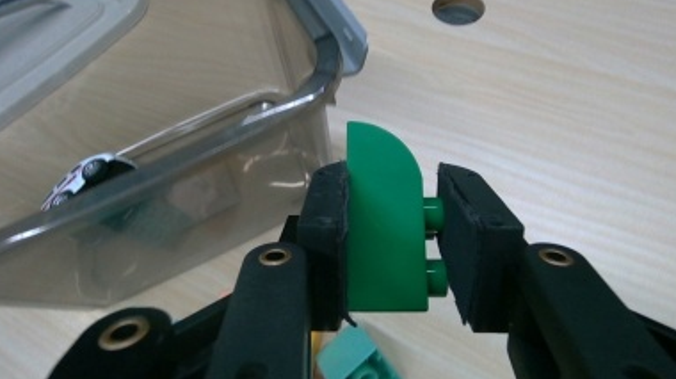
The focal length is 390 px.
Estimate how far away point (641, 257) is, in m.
0.24
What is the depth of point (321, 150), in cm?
22.3
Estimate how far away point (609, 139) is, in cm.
28.5
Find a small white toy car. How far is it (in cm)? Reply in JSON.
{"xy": [105, 164], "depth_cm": 26.3}
